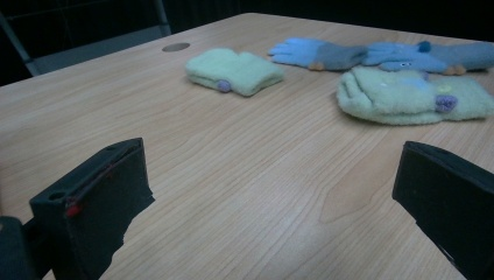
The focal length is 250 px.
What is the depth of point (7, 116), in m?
0.296
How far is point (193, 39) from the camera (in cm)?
48.1
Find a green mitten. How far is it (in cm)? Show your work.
Location: (225, 70)
Edge pixels: (186, 63), (280, 81)
Size in the image = √((280 − 186)² + (81 − 63)²) = 96 px
Real size ≈ 11.7 cm
Depth = focal length × real size / size in the image = 250 × 11.7 / 96 = 30.5 cm
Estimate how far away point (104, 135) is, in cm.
24.0
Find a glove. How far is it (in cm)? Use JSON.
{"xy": [451, 60], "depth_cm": 26.8}
